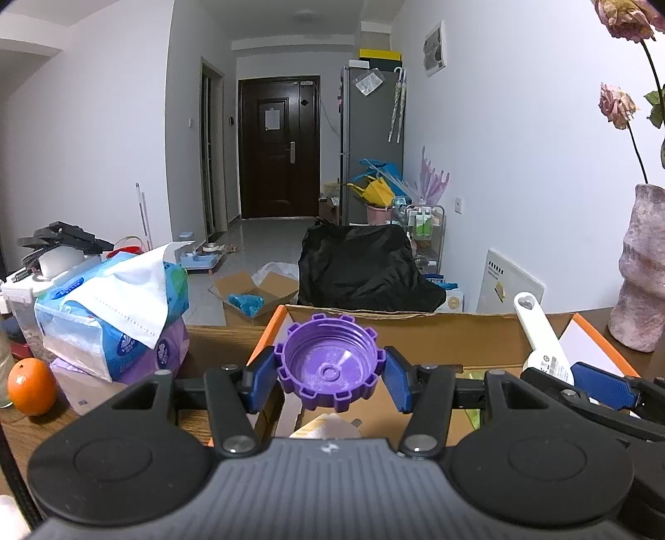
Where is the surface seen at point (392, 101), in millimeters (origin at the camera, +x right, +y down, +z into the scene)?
(547, -1578, 2428)

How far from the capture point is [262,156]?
4145 mm

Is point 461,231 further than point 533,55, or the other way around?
point 461,231

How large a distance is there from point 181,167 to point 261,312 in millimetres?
1782

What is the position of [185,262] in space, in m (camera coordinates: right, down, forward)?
(-1.241, -0.127, 2.442)

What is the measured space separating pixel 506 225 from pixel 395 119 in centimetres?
182.2

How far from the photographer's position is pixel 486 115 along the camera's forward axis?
117.8cm

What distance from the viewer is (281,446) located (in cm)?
5.9

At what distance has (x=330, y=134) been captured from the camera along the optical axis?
13.421 feet

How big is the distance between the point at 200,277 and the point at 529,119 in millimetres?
2449

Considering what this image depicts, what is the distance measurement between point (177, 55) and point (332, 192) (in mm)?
2761

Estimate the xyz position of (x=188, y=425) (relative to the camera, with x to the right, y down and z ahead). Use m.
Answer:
(-0.125, 0.129, 0.230)

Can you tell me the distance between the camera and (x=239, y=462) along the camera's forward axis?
0.174ft

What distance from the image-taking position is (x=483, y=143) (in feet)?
4.081

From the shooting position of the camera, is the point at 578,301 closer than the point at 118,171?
Yes

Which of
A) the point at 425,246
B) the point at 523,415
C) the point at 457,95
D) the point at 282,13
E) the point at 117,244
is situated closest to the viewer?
the point at 523,415

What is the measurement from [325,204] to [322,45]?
91.95 inches

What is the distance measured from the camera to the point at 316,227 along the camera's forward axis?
1328 mm

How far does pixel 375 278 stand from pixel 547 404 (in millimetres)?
1274

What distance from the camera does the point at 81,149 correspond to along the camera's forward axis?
1.892 m

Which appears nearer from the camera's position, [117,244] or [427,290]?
[427,290]

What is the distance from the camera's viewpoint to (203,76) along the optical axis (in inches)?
107.07

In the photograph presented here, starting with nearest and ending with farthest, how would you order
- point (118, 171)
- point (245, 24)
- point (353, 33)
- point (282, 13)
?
point (118, 171), point (282, 13), point (245, 24), point (353, 33)
